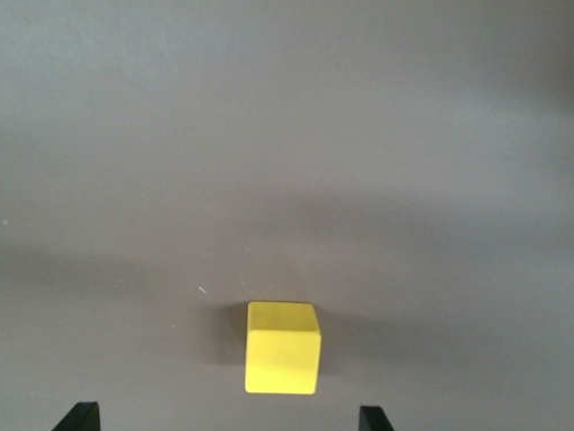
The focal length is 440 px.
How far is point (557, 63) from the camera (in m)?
0.289
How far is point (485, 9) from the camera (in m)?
0.278
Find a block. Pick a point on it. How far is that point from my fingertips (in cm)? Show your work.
Where the fingertips would meet: at (233, 416), depth ≈ 16.4 cm
Block: at (283, 364), depth ≈ 30.0 cm
Ahead = object depth - fingertip depth = 30.0 - 16.4 = 13.6 cm
Right of the fingertips ≈ 2.5 cm
Down from the fingertips ≈ 1.4 cm
Straight-line distance = √(ahead² + right² + down²) = √(13.6² + 2.5² + 1.4²) = 13.9 cm
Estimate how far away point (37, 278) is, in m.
0.330
